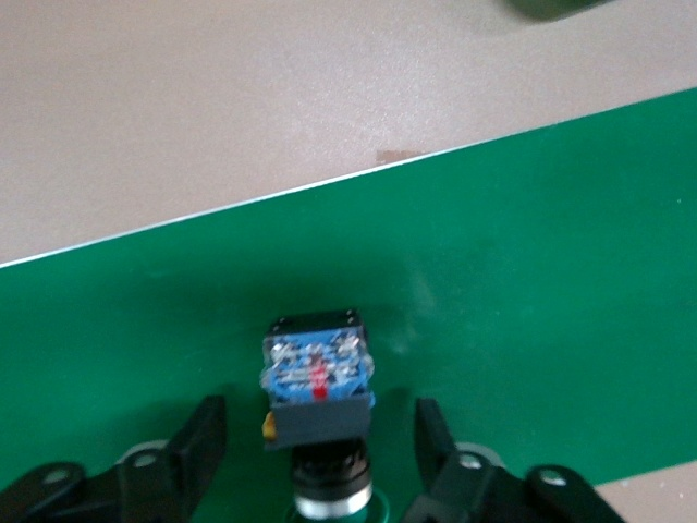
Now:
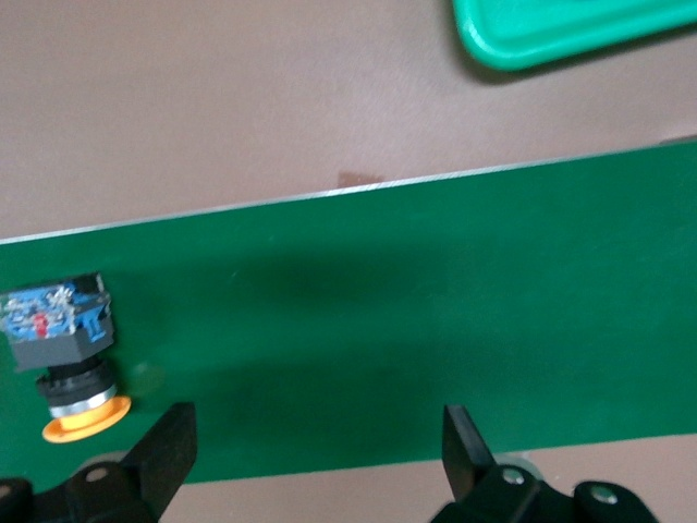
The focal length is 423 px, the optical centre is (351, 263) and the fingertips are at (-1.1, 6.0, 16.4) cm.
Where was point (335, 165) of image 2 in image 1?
[372, 143]
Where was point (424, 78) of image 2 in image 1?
[468, 26]
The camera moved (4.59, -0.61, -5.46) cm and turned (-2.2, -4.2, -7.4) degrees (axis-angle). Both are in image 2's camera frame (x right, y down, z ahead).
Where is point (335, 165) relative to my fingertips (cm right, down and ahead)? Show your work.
Same point in image 1: (372, 143)
Lens distortion: small
With the camera's turn undone = (372, 143) rotated by (2.2, 4.2, 7.4) degrees = (420, 130)
Parallax in x = 420 - 335 = 85 px
Pixels from centre = 420 - 351 = 69 px
Depth = (focal length * move right - pixels from centre * move ahead) / parallax = (423 * 4.59 - 69 * (-5.46)) / 85 = (1941.57 - (-376.74)) / 85 = 2318.31 / 85 = 27.3 cm
Right of the camera = (x - centre x) * depth / focal length = (335 - 351) * 27.3 / 423 = -1.0 cm
Down from the camera = (y - centre y) * depth / focal length = (165 - 263) * 27.3 / 423 = -6.3 cm
From the fingertips = (right, down, depth) - fingertips = (-1.0, -6.3, 27.3) - (-1.1, 6.0, 16.4) = (0.1, -12.3, 10.9) cm
If I closed now, would that point be between the fingertips? no
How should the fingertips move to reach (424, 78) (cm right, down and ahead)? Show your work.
Same point in image 1: (468, 26)
Lens distortion: small
With the camera's turn undone = (468, 26) rotated by (2.2, 4.2, 7.4) degrees = (538, 18)
Parallax in x = 538 - 424 = 114 px
Pixels from centre = 538 - 351 = 187 px
Depth = (focal length * move right - pixels from centre * move ahead) / parallax = (423 * 4.59 - 187 * (-5.46)) / 114 = (1941.57 - (-1021.02)) / 114 = 2962.59 / 114 = 26.0 cm
Right of the camera = (x - centre x) * depth / focal length = (424 - 351) * 26.0 / 423 = 4.5 cm
Down from the camera = (y - centre y) * depth / focal length = (78 - 263) * 26.0 / 423 = -11.4 cm
From the fingertips = (right, down, depth) - fingertips = (4.5, -11.4, 26.0) - (-1.1, 6.0, 16.4) = (5.6, -17.4, 9.6) cm
If I closed now, would that point be between the fingertips? no
